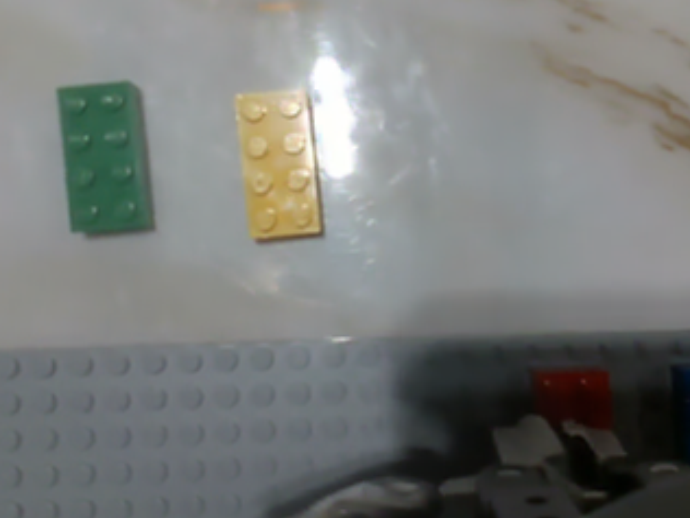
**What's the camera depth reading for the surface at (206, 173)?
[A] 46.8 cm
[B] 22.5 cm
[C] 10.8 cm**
[B] 22.5 cm

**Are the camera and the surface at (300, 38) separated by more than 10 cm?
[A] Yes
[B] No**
[A] Yes

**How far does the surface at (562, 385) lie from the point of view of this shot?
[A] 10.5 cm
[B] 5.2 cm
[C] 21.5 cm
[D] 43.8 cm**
[C] 21.5 cm

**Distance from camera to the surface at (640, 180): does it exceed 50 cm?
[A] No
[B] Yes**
[A] No

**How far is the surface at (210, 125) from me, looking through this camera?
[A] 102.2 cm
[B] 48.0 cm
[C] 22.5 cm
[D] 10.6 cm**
[C] 22.5 cm

